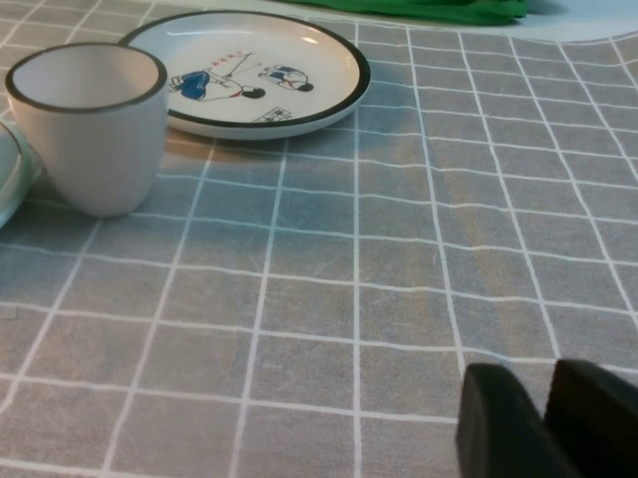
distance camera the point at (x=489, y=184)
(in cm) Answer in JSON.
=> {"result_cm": 39.6}
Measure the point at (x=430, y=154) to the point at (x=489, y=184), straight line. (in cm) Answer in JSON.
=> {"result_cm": 4.6}
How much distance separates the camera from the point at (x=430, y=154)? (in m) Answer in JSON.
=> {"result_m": 0.416}
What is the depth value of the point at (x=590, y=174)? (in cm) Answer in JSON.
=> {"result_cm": 41.5}
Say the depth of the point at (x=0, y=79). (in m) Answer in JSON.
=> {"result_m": 0.429}
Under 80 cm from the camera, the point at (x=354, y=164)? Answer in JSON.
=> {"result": true}
